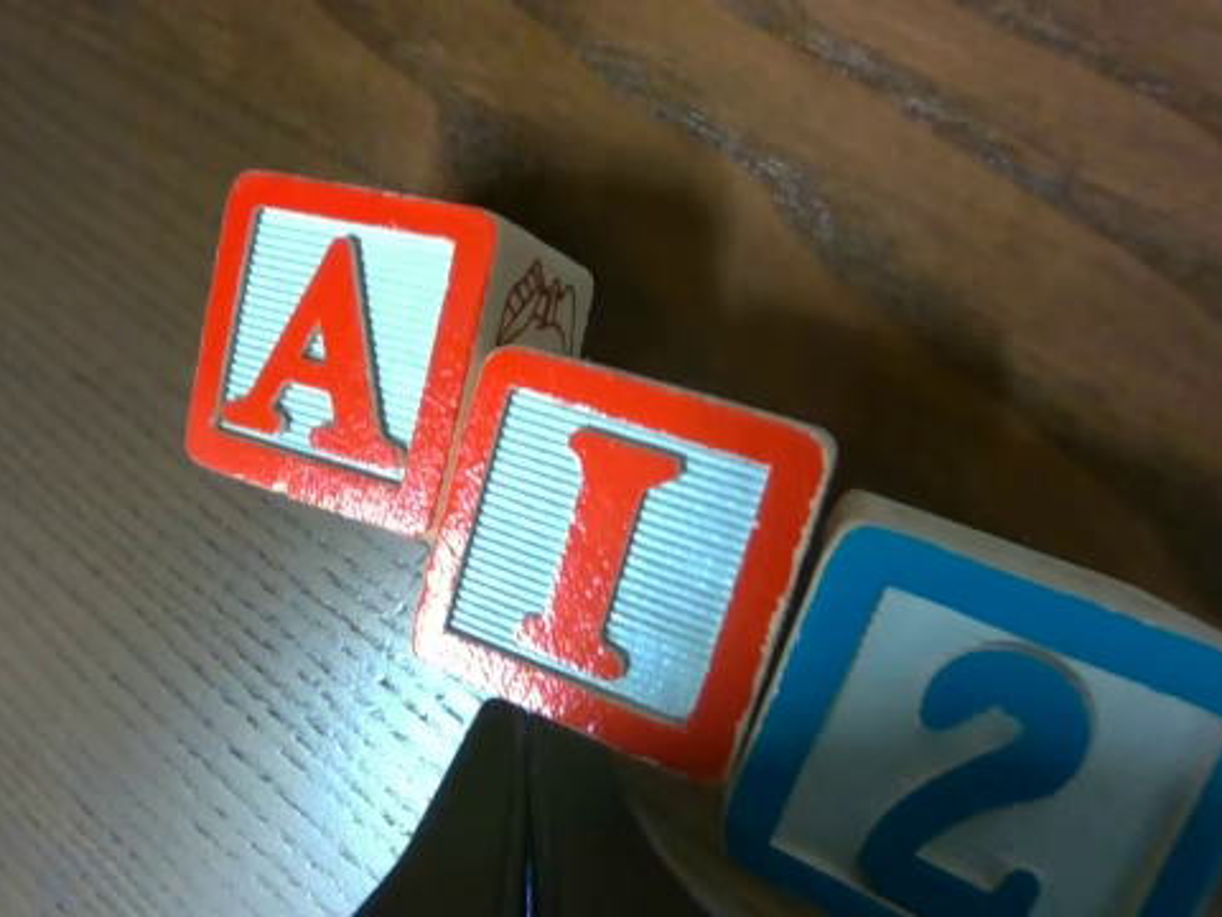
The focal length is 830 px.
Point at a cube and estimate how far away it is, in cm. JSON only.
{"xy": [635, 487], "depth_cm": 6.7}
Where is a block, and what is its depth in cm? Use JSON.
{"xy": [1019, 742], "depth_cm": 5.7}
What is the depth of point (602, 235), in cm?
9.9
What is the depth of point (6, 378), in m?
0.136
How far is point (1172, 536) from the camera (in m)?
0.079
